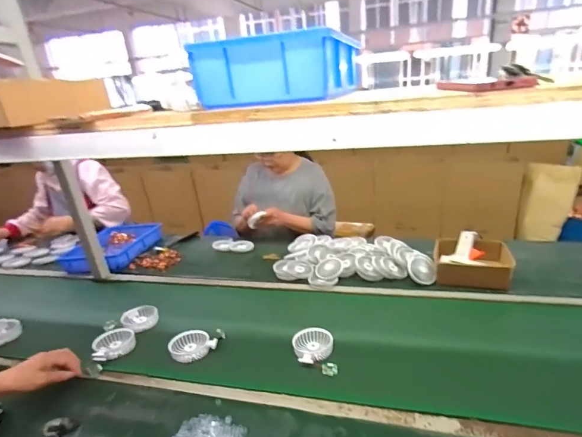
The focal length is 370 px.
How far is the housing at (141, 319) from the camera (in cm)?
100.3
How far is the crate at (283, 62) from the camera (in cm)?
67.6
